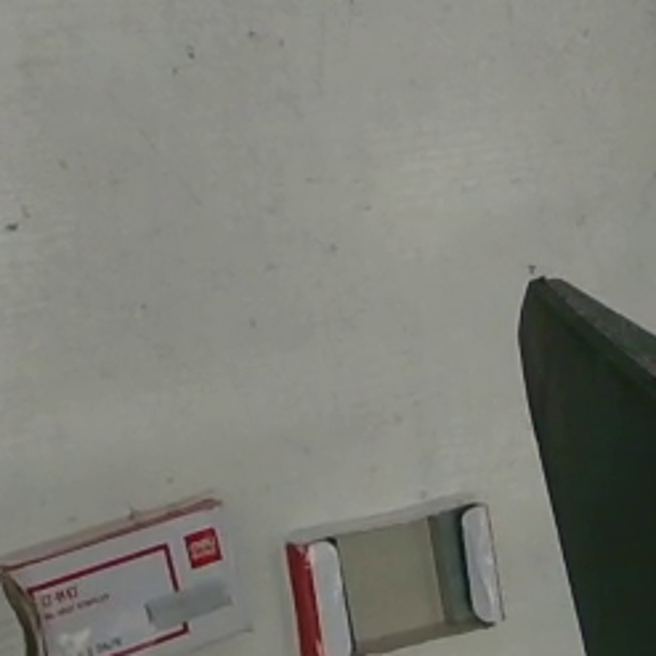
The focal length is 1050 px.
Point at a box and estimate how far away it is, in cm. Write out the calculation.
Location: (136, 590)
Endpoints: (25, 631), (232, 561)
Span in pixels = sqrt((232 - 25)^2 + (631 - 561)^2) = 219 px
Physical span ≈ 6.2 cm
Distance from the camera = focal length * physical span / span in pixels = 1050 * 6.2 / 219 = 29.7 cm
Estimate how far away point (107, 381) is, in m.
0.325
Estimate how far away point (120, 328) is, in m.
0.330
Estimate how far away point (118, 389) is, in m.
0.325
